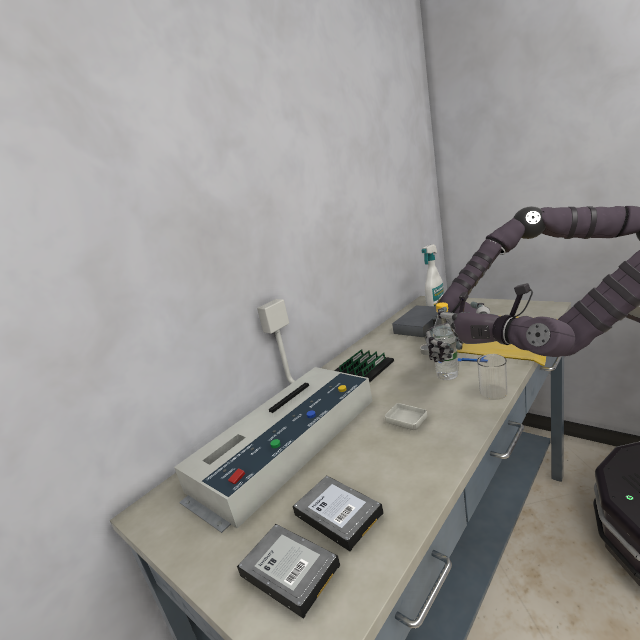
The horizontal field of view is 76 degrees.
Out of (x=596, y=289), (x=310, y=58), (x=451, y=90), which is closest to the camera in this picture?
(x=596, y=289)

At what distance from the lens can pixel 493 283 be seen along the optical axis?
199.1cm

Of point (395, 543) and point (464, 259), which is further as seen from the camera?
point (464, 259)

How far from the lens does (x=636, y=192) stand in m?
1.518

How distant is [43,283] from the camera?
78.7cm

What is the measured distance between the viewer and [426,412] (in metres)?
1.027

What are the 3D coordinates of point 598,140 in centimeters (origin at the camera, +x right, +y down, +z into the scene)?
(104.6, -67.4, 153.1)

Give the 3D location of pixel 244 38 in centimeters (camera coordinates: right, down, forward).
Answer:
(-20.1, -75.1, 108.7)

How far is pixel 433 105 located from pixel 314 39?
2.590ft

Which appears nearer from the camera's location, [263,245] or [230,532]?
[230,532]

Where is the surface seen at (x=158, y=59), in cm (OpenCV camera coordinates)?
(-36.5, -58.8, 92.0)

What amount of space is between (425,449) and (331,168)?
3.137 ft

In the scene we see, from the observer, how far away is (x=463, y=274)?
1.279 metres

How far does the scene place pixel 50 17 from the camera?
2.502 ft

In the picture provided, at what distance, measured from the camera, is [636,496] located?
4.430 ft

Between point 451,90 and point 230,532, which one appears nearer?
point 230,532

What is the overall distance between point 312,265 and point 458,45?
3.906ft

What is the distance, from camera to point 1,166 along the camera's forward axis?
0.725 m

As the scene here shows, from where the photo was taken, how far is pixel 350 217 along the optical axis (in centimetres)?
149.0

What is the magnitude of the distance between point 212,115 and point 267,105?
20.1 cm

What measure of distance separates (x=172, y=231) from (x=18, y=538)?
2.301 feet

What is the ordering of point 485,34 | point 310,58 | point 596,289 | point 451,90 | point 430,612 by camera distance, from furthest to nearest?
point 451,90 → point 485,34 → point 310,58 → point 430,612 → point 596,289

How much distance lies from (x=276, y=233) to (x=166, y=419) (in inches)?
23.82
